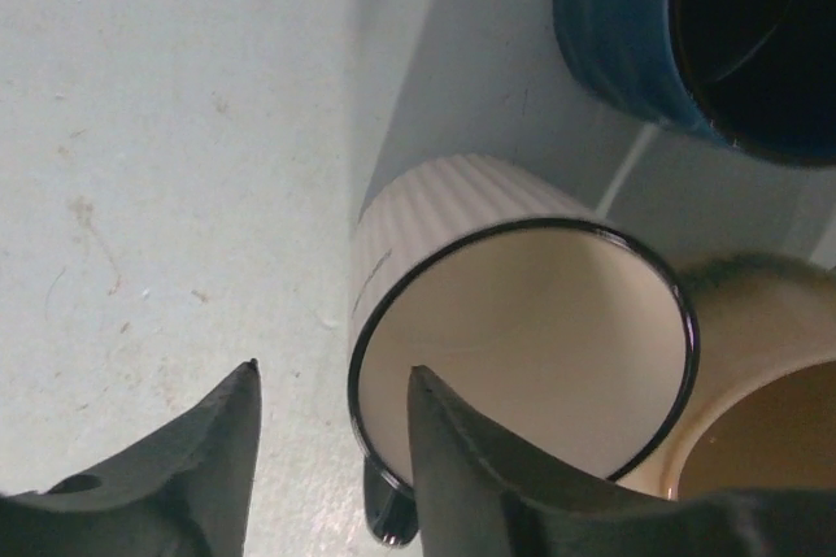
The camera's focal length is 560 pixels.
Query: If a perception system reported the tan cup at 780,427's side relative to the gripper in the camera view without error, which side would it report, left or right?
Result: Right.
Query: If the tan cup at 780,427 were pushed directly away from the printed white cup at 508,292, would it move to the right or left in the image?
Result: Right.
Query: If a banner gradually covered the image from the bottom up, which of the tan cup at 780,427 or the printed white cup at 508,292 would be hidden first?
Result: The tan cup.
